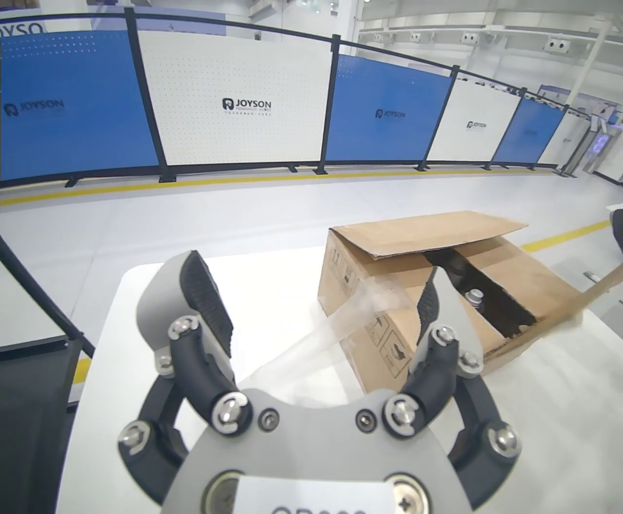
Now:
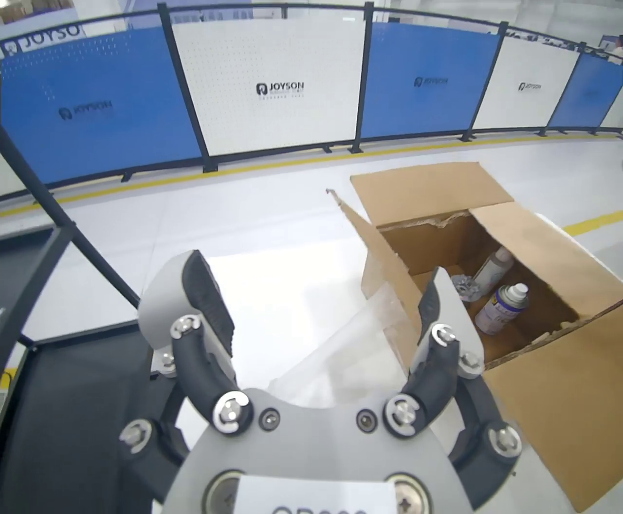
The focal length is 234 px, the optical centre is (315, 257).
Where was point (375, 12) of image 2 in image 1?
[341, 45]
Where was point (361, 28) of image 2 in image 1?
[328, 58]
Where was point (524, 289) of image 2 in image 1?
[480, 295]
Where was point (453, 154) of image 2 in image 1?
[410, 181]
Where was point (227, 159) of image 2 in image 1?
[187, 170]
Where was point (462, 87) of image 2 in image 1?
[418, 122]
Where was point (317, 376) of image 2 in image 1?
hidden
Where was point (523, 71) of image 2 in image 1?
[471, 111]
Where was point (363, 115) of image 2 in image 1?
[328, 140]
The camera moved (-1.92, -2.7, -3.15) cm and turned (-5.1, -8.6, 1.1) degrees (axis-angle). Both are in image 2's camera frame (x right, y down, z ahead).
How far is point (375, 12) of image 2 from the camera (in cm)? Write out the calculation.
Match in image 1: (341, 45)
Lens distortion: too large to triangulate
Depth ≈ 161.4 cm
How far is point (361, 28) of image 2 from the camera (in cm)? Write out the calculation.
Match in image 1: (328, 58)
Lens distortion: too large to triangulate
Depth ≈ 167.6 cm
